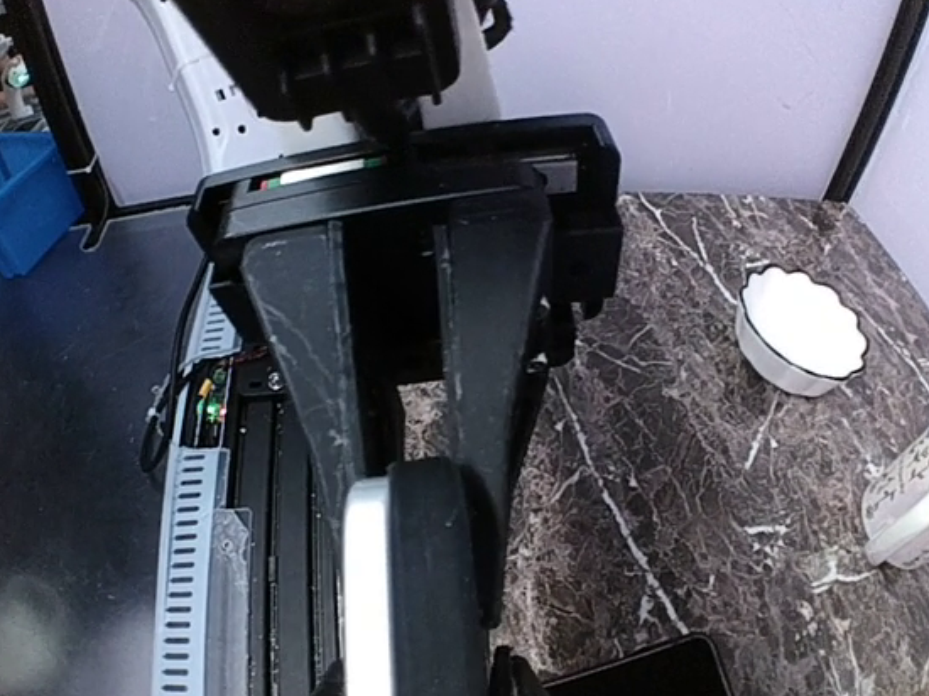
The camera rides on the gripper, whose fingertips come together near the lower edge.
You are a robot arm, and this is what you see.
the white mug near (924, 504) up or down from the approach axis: Down
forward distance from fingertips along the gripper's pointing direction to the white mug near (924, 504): 6.1 in
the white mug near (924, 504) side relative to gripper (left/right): Right
